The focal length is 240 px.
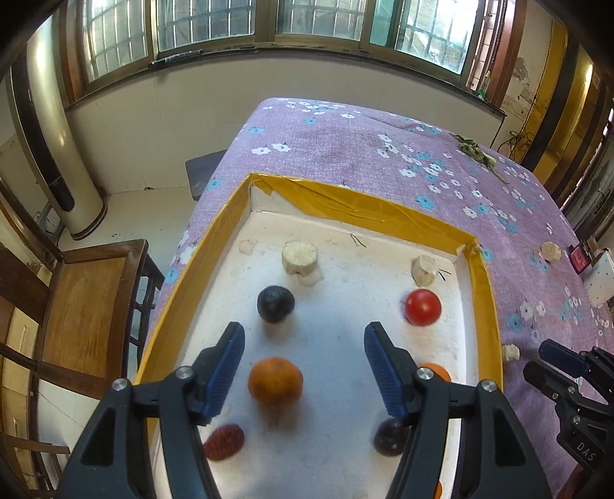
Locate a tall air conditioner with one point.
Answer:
(50, 146)

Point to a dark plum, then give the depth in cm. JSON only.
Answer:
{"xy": [275, 303], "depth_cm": 15.1}

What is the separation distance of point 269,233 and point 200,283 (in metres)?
0.08

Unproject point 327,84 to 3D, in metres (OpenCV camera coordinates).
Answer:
(0.115, -0.841, 0.865)

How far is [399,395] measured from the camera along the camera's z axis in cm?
6.8

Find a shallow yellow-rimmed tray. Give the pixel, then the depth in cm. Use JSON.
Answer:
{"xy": [215, 246], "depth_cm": 16.4}

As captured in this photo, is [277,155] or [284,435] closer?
[284,435]

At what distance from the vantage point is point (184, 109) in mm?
923

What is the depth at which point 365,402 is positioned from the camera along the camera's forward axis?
0.447ft

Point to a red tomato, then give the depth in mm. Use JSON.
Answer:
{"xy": [422, 307], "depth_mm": 156}

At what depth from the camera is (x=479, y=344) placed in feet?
0.49

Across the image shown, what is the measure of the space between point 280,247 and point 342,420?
0.468ft

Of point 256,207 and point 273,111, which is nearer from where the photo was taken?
point 256,207

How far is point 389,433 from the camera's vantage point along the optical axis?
0.11 meters

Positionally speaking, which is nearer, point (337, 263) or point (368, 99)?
point (337, 263)

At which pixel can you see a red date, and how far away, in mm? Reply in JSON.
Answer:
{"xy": [223, 442], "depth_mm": 100}

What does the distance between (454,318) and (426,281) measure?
46 mm

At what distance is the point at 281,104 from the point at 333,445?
0.55 m

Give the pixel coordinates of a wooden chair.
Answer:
(88, 307)

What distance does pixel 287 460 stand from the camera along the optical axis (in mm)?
109

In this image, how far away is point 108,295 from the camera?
1.412 feet

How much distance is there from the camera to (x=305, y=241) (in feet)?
0.68

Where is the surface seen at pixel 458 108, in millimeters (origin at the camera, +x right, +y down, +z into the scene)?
(833, -840, 850)
